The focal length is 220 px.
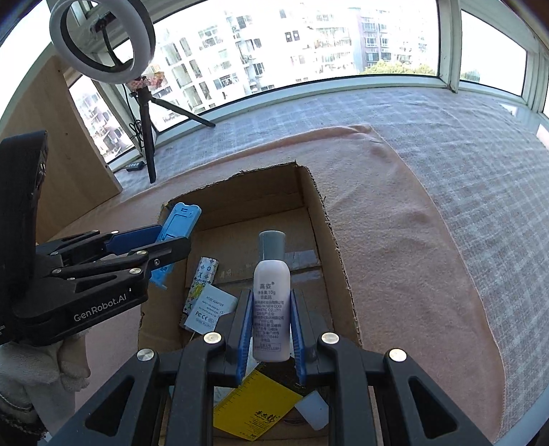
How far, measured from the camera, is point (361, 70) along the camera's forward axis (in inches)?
17.80

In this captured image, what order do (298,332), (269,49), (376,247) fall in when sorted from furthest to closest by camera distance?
(269,49)
(376,247)
(298,332)

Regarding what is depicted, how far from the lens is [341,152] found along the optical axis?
313 millimetres

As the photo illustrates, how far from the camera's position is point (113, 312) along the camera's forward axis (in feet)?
0.28

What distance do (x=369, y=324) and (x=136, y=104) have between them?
0.61 m

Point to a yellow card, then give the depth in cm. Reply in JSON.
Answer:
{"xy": [252, 413], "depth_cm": 12.7}

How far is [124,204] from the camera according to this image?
0.39 metres

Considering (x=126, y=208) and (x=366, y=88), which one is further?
(x=366, y=88)

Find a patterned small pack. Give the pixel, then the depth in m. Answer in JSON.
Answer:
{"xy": [201, 280], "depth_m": 0.218}

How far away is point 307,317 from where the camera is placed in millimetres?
91

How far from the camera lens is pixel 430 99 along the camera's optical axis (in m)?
0.39

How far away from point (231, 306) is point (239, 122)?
409mm

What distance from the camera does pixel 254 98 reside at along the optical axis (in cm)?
48.5

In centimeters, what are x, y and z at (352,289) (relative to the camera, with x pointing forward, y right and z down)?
(19.6, 7.4, 6.2)

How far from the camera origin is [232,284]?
0.22m

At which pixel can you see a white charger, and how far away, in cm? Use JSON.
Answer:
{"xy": [209, 309], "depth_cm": 18.6}

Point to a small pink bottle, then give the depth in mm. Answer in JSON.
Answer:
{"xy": [271, 306], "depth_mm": 108}

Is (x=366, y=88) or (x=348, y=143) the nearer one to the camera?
(x=348, y=143)

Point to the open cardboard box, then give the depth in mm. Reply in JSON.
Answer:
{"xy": [336, 273], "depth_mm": 159}

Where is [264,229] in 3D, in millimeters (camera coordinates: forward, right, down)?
(254, -12, 8)

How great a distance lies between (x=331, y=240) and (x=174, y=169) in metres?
0.36

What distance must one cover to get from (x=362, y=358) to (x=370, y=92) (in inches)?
22.16
